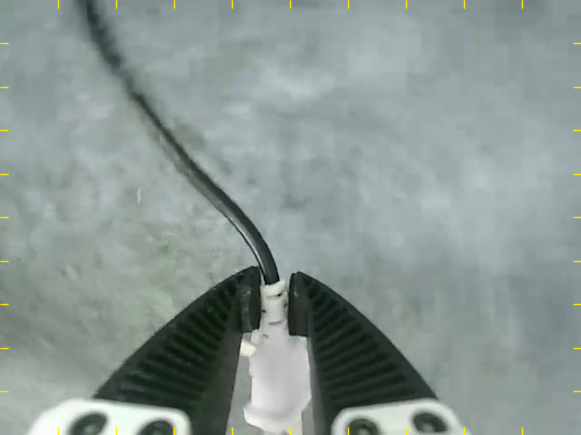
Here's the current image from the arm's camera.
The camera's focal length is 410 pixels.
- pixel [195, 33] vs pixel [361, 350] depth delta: 21 mm
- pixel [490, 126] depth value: 119 mm
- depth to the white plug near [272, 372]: 127 mm
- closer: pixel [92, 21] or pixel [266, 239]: pixel [92, 21]
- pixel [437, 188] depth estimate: 129 mm
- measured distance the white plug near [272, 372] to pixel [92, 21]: 116 mm
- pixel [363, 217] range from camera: 137 mm
